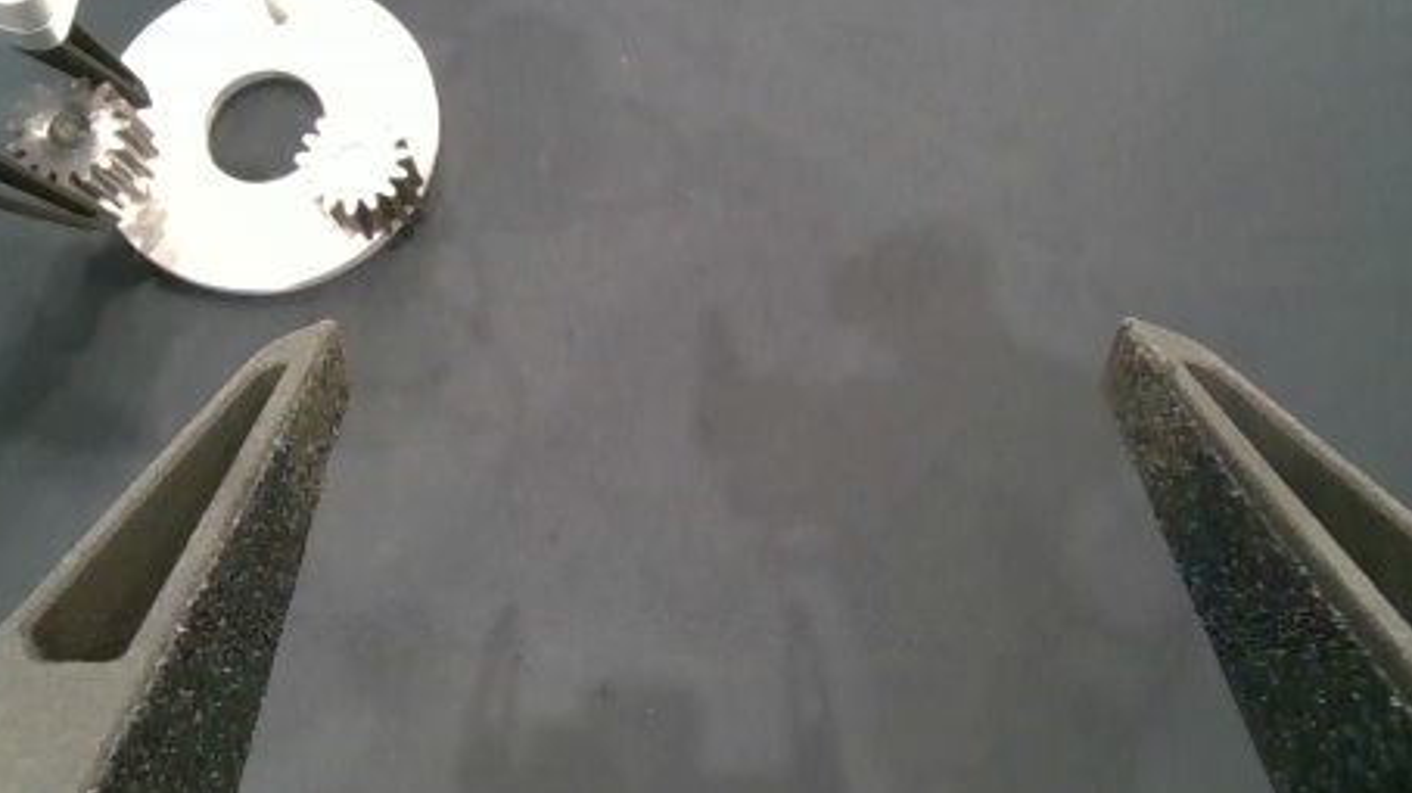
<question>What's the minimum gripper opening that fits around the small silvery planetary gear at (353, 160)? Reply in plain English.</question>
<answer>The small silvery planetary gear at (353, 160) is approximately 1.5 in in width.</answer>
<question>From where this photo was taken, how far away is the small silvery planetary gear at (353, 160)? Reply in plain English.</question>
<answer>The camera sees the small silvery planetary gear at (353, 160) at a depth of 15.5 in.</answer>
